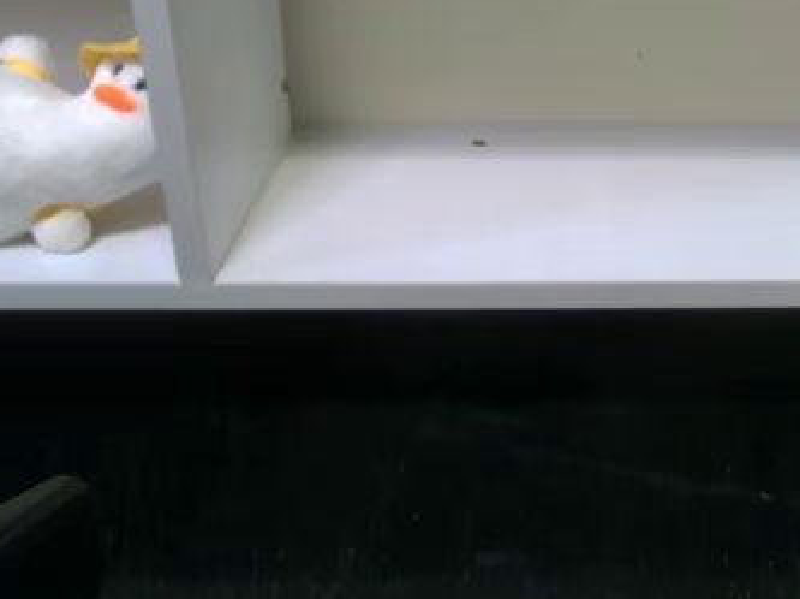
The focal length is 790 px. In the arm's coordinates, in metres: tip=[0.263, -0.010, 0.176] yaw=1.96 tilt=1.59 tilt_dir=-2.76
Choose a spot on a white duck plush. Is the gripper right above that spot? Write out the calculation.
White duck plush: pixel (18, 152)
Going straight down, the gripper lands: below the image
Error right in the image ≈ -0.187 m
Error up in the image ≈ 0.221 m
Image right, in the arm's axes = (cos(yaw), sin(yaw)) = (cos(1.96), sin(1.96)) = (-0.379, 0.925)
Image up, in the arm's axes = (-sin(yaw), cos(yaw)) = (-0.925, -0.379)
Move = error right × image right + error up × image up = -0.187 × (-0.379, 0.925) + 0.221 × (-0.925, -0.379) = (-0.134, -0.257) m
New position = tip + move = (0.263, -0.010) + (-0.134, -0.257) = (0.129, -0.267) m
Distance to move = √((-0.134)² + (-0.257)²) = 0.290 m
Lined up (within 0.02 m)? 0.290 ≥ 0.02, so no
